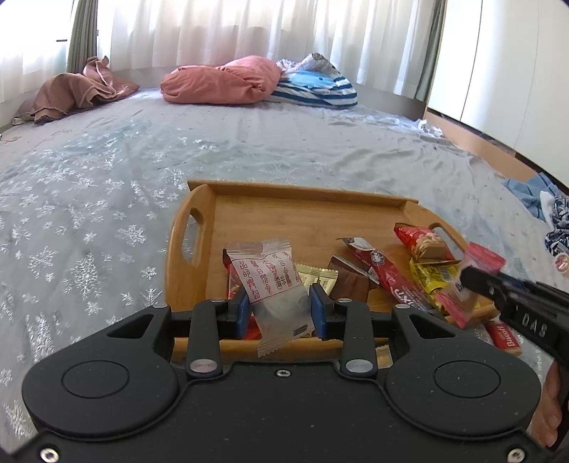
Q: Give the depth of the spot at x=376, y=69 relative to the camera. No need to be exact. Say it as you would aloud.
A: one hundred forty-five centimetres
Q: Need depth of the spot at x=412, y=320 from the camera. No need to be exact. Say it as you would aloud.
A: nine centimetres
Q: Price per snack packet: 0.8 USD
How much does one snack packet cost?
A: 0.8 USD
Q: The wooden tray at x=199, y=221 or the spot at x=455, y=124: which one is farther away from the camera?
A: the spot at x=455, y=124
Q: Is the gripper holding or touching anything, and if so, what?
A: The gripper is holding a silver and red packet.
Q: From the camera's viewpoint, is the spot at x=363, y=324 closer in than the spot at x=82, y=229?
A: yep
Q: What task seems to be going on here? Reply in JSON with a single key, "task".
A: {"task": "moving snack packets into or out of a wooden tray"}
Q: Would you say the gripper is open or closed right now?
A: Closed on a packet
